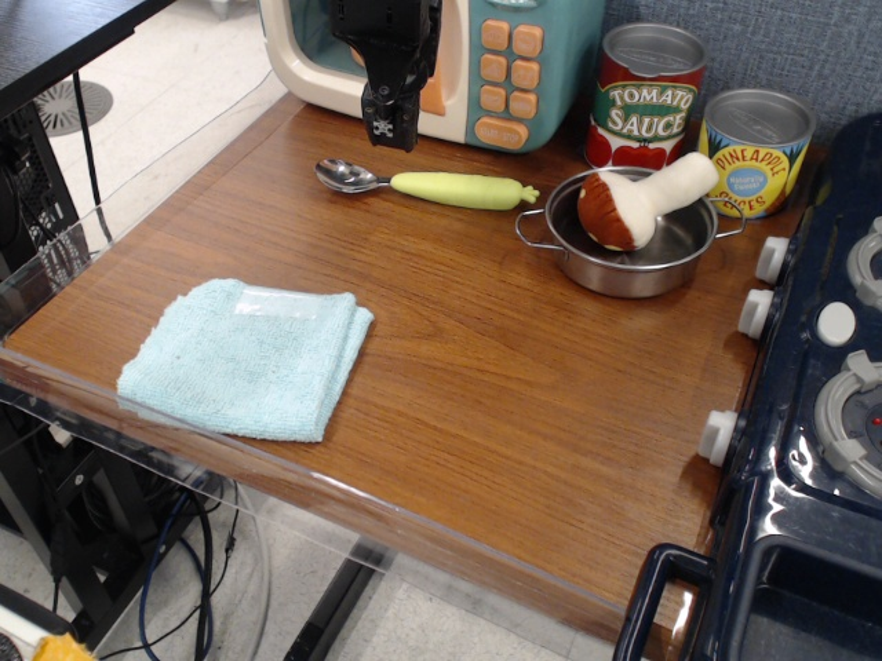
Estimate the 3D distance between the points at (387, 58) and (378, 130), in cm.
3.7
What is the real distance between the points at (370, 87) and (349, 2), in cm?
4.5
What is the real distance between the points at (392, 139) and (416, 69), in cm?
6.0
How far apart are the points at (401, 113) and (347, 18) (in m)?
0.054
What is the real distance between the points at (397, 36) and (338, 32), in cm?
3.2
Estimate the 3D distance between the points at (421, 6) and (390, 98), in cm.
4.7
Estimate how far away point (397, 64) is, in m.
0.435
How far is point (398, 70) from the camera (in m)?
0.433
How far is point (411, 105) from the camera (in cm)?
44.3
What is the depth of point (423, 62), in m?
0.507
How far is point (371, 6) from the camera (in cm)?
41.8
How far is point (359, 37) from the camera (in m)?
0.439
